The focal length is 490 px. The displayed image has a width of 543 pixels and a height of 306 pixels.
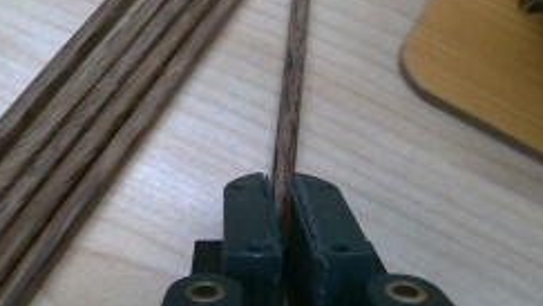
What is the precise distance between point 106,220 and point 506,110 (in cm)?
10.5

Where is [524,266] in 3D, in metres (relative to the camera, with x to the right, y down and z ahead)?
(0.060, 0.027, 0.118)

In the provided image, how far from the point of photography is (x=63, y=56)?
0.128 m

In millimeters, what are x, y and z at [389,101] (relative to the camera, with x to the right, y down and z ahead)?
(31, -13, 133)

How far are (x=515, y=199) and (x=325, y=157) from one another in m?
0.048

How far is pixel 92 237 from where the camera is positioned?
0.112m

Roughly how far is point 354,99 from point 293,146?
0.022 metres

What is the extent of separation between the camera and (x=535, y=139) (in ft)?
0.418

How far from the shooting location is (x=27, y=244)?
107mm

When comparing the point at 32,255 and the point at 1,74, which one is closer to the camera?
the point at 32,255

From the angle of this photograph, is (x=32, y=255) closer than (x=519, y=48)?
Yes

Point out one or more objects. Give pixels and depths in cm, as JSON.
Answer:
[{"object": "single dark wooden chopstick", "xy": [293, 83], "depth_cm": 13.2}]

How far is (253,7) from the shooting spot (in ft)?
0.466

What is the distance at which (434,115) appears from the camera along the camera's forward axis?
132 millimetres

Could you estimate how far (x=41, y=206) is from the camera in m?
0.110

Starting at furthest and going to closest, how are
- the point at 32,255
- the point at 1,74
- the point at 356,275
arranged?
the point at 1,74 → the point at 32,255 → the point at 356,275

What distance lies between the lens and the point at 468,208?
0.401ft

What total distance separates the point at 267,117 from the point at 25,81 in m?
0.065
